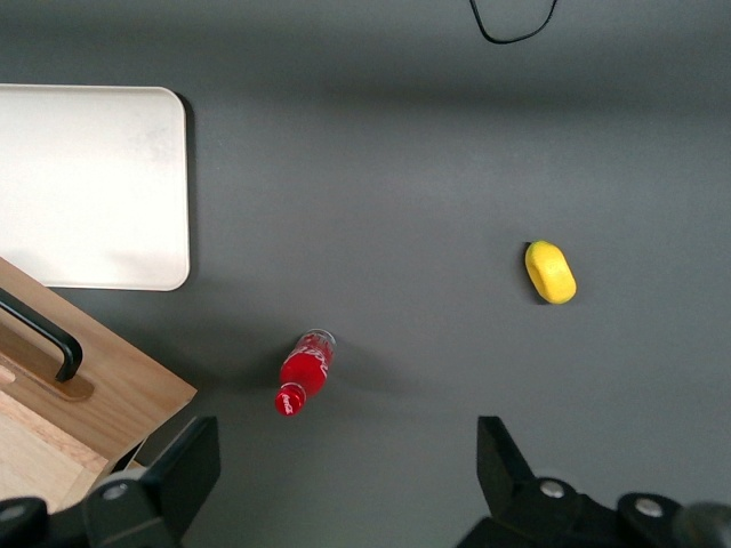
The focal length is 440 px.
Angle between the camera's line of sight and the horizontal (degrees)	82
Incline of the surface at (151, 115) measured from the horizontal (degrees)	1
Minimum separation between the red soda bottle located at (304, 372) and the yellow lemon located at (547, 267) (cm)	27
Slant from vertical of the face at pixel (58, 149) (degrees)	90
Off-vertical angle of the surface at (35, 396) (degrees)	3
